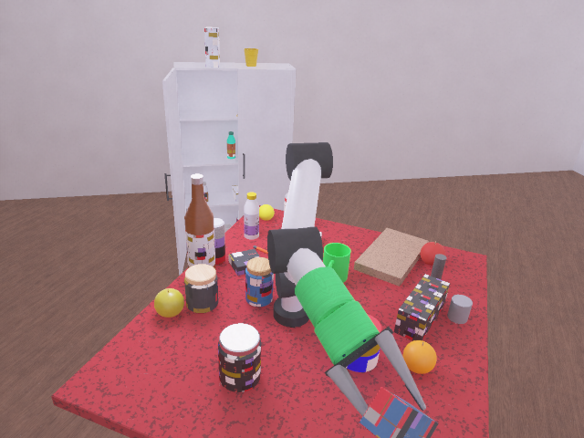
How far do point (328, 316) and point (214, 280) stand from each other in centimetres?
53.5

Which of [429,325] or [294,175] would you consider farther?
[429,325]

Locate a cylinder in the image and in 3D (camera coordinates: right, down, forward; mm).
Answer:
[459,308], at (418, 224, 1112)

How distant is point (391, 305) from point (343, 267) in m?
0.163

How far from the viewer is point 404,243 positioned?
1.421 metres

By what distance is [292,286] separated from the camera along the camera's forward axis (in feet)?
3.418

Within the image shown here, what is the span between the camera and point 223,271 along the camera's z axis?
1283 mm

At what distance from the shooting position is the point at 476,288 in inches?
49.99

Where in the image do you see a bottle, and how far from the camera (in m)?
(251, 217), 1.409 m

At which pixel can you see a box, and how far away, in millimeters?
(241, 260), 1285 millimeters

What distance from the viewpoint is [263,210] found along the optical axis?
153.2 cm

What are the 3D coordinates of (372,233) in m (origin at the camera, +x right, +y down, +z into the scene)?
(0.276, 0.048, 1.523)

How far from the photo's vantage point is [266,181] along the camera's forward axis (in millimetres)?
2788

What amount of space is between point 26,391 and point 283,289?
1461 mm

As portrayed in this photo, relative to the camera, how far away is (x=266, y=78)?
8.172 ft

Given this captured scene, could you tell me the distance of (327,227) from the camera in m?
1.542

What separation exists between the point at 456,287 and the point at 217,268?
27.06 inches

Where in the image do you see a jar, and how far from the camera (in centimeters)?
(258,282), 110.8 centimeters

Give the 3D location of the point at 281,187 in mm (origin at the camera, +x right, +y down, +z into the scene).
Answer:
(-67, -200, 2834)

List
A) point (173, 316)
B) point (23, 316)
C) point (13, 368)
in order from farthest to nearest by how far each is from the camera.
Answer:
1. point (23, 316)
2. point (13, 368)
3. point (173, 316)

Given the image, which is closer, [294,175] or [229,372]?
[294,175]
